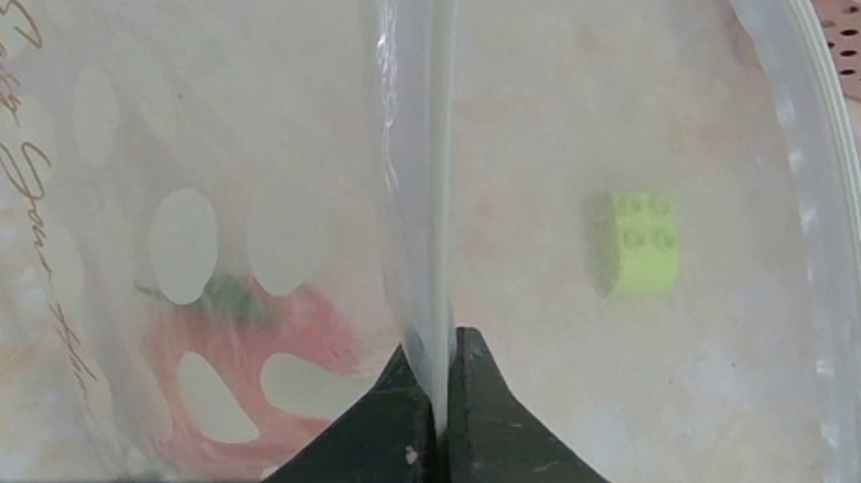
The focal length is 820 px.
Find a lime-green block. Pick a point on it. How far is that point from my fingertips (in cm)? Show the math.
Where the fingertips would meet: at (443, 348), depth ≈ 14.9 cm
Lime-green block: at (638, 222), depth ≈ 38.0 cm
Ahead = object depth − fingertip depth = 38.0 − 14.9 = 23.1 cm
Right of the fingertips ≈ 9.1 cm
Down from the fingertips ≈ -2.9 cm
Distance = √(ahead² + right² + down²) = √(23.1² + 9.1² + (-2.9)²) = 25.0 cm
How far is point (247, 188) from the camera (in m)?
0.195
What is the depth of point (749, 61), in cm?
45.1
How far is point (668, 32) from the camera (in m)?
0.441
